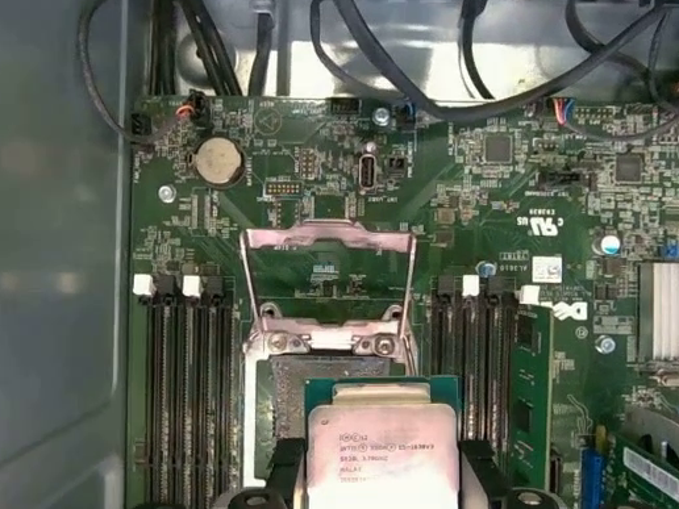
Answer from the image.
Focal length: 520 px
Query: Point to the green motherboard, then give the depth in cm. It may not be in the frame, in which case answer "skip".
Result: (566,171), 22.1 centimeters
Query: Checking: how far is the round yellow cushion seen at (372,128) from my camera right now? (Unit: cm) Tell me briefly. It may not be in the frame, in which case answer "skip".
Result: skip
